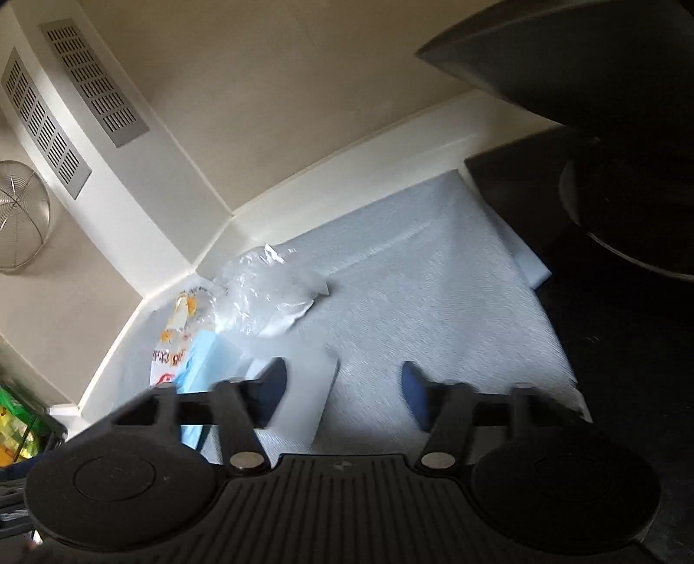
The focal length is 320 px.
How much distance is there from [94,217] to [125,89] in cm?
21.5

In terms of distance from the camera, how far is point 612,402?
0.096m

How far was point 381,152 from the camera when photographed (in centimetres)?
41.3

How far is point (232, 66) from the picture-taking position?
0.357m

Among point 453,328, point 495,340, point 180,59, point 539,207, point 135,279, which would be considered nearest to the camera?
point 495,340

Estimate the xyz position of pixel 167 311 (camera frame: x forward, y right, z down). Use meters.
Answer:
(0.430, -0.267, 0.030)

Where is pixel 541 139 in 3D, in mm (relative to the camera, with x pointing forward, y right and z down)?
(269, 205, -159)

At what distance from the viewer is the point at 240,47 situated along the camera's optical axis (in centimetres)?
33.7

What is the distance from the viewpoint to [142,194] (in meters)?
0.368

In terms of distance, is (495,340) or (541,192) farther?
(541,192)

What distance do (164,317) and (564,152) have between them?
0.535m

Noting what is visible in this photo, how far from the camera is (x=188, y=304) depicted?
357 mm

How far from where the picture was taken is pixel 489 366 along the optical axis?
0.133 m

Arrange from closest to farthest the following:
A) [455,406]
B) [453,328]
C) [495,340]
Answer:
[455,406] < [495,340] < [453,328]

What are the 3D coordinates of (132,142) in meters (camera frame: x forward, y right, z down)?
(0.363, -0.315, -0.219)

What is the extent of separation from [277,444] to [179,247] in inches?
13.32

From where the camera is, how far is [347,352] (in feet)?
0.689

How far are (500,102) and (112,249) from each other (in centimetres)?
60.3

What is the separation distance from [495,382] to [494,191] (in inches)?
7.37

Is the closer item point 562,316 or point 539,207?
point 562,316

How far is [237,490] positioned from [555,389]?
0.109 metres

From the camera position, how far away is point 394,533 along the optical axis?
39 mm

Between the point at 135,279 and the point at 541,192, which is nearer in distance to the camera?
the point at 541,192
